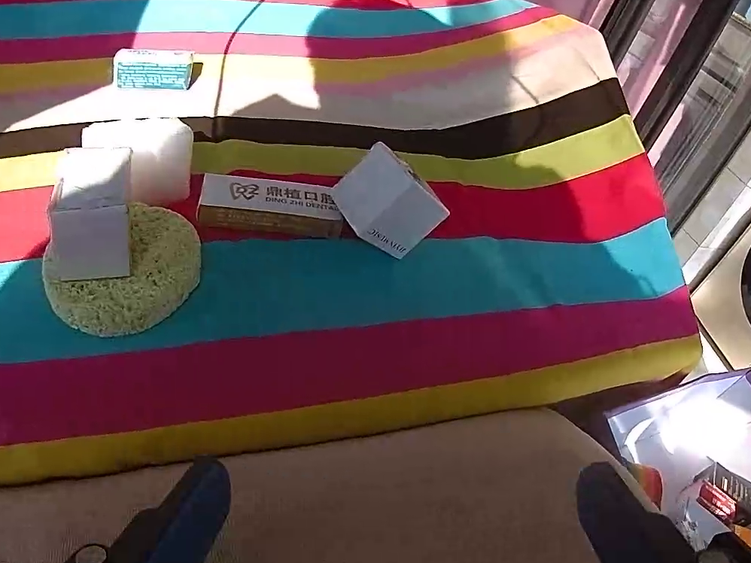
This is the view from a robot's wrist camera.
Input: If a curtain were drawn across the photo starting from the right edge, would the purple box seen at x=722, y=451 be hidden before the centre is?
Output: Yes.
Input: If air were blown at the green sponge from the outside inward toward the photo's middle, which way would the green sponge be pushed, right or left?
Output: Right.
